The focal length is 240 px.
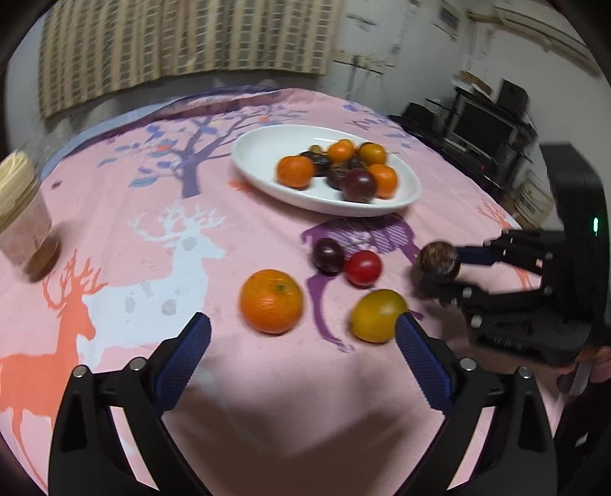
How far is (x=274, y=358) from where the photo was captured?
136mm

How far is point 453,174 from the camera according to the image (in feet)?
1.317

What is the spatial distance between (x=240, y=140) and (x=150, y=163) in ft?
0.470

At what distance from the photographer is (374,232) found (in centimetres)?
23.8

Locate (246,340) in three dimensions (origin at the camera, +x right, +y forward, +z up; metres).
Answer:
(-0.036, 0.141, -0.058)

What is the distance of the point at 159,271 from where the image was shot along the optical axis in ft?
0.540

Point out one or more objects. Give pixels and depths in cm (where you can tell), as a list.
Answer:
- pink deer-print cloth [153, 244]: 18.2 cm
- red cherry tomato [364, 268]: 17.5 cm
- orange mandarin [272, 300]: 13.5 cm
- yellow-green fruit [378, 315]: 13.7 cm
- dark cherry [327, 256]: 18.0 cm
- lidded glass jar [23, 214]

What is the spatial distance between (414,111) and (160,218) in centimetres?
135.0

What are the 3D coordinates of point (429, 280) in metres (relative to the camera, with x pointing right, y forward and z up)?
(0.098, 0.161, -0.022)

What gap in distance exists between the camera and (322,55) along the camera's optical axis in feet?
2.515

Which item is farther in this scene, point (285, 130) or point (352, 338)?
point (285, 130)

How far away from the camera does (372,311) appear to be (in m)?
0.139

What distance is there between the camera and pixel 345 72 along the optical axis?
961mm

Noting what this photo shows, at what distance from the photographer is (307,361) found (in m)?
0.137

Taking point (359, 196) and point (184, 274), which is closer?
point (184, 274)

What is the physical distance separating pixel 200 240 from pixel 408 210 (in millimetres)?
248

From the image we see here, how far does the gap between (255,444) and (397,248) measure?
0.699ft

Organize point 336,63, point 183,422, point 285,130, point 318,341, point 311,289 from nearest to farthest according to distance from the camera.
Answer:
point 183,422, point 318,341, point 311,289, point 285,130, point 336,63
